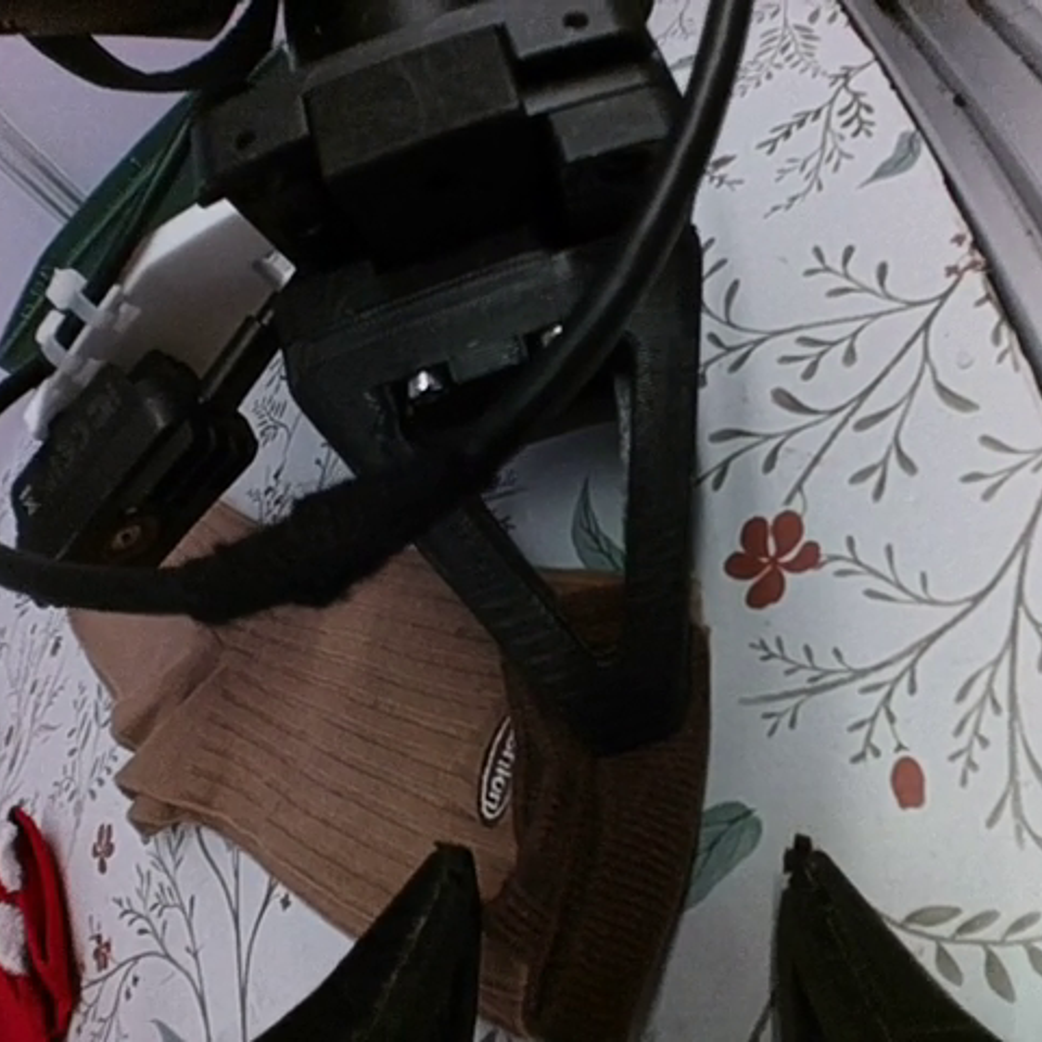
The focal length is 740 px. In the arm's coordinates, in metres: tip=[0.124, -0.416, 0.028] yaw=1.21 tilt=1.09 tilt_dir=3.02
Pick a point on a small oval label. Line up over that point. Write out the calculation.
Small oval label: pixel (498, 765)
Going straight down, the gripper lands at: (675, 892)
Gap right in the image ≈ -0.038 m
Gap up in the image ≈ 0.026 m
Image right, in the arm's axes = (cos(yaw), sin(yaw)) = (cos(1.21), sin(1.21)) = (0.353, 0.936)
Image up, in the arm's axes = (-sin(yaw), cos(yaw)) = (-0.936, 0.353)
Move = gap right × image right + gap up × image up = -0.038 × (0.353, 0.936) + 0.026 × (-0.936, 0.353) = (-0.038, -0.026) m
Target = tip + move = (0.124, -0.416) + (-0.038, -0.026) = (0.086, -0.442) m
Length of the move = √((-0.038)² + (-0.026)²) = 0.046 m
Already lined up (within 0.02 m)? 0.046 ≥ 0.02, so no
